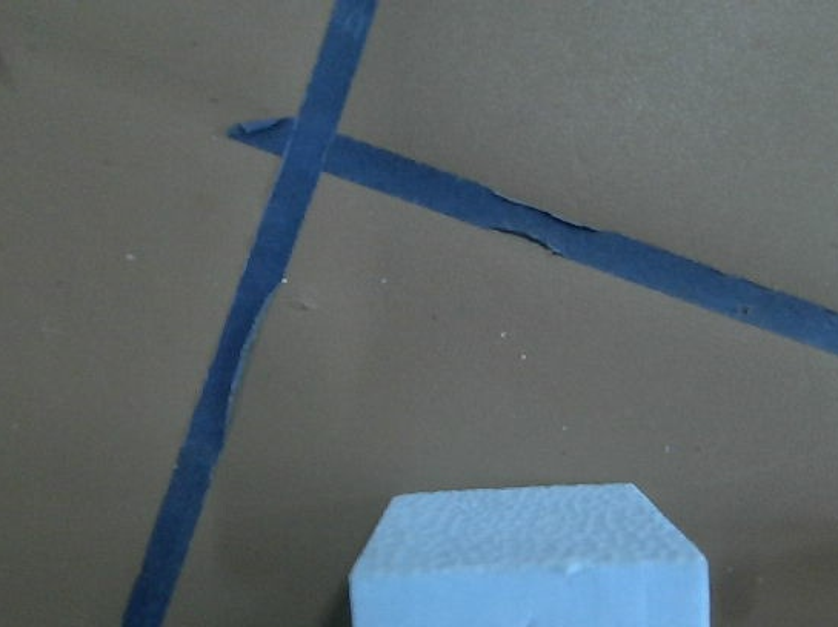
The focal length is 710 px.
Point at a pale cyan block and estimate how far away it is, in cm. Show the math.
Location: (535, 610)
Endpoints: (352, 610), (708, 610)
Size in the image = 708 − 352 = 356 px
Real size ≈ 5.8 cm
Depth = focal length × real size ÷ size in the image = 710 × 5.8 ÷ 356 = 11.6 cm
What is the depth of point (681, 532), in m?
0.172
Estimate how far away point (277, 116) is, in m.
0.167
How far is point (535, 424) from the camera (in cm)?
17.1
